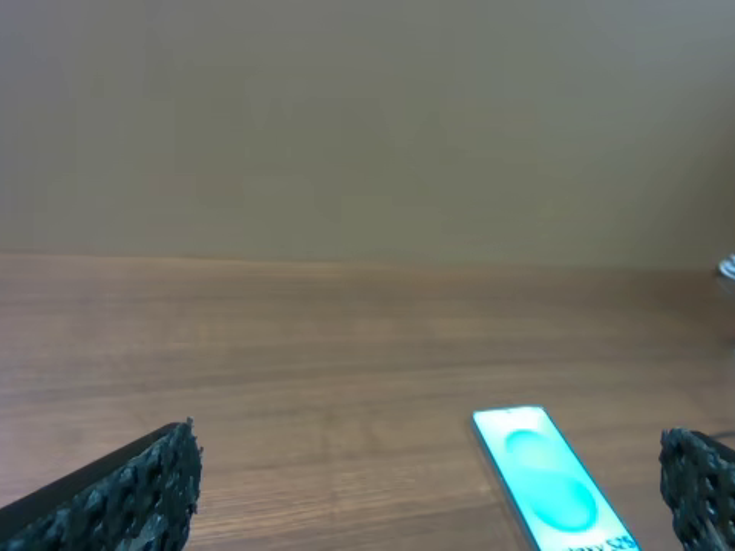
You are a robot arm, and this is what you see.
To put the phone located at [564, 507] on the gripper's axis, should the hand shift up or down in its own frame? You'd move down.
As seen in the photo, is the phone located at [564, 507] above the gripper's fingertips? No.
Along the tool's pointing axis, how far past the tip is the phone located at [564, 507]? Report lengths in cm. I'd say 16.7 cm.
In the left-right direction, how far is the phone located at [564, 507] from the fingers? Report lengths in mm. 86 mm to the right or so.
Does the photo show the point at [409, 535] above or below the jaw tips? In the photo, the point at [409, 535] is below the jaw tips.
